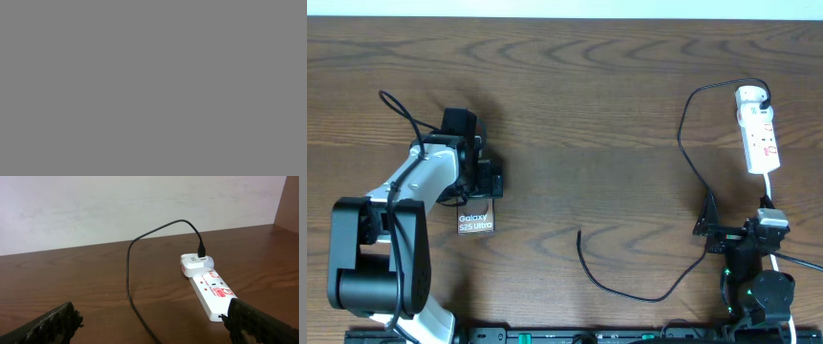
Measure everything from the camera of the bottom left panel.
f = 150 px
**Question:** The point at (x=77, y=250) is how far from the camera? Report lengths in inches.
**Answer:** roughly 23.2 inches

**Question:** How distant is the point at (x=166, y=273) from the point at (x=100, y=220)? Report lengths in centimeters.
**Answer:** roughly 33.6 centimeters

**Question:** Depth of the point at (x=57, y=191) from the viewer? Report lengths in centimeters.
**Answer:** roughly 50.7 centimeters

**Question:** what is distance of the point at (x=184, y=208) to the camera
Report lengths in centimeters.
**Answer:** roughly 56.8 centimeters

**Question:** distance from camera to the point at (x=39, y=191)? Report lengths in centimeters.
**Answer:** roughly 50.3 centimeters

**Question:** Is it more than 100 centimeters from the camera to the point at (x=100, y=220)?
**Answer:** nope

